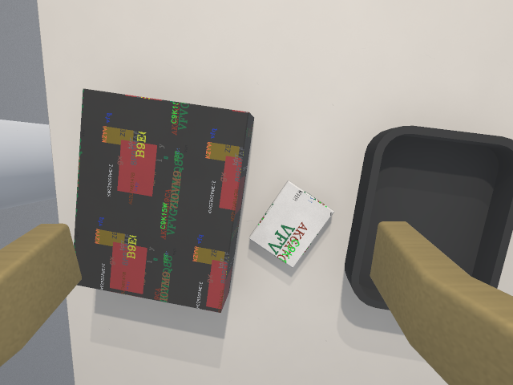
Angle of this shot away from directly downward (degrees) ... 10
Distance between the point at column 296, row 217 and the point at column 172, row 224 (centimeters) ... 9.1
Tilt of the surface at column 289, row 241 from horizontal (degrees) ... 0
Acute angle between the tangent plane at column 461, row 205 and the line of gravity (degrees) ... 90
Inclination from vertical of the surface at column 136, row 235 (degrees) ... 90
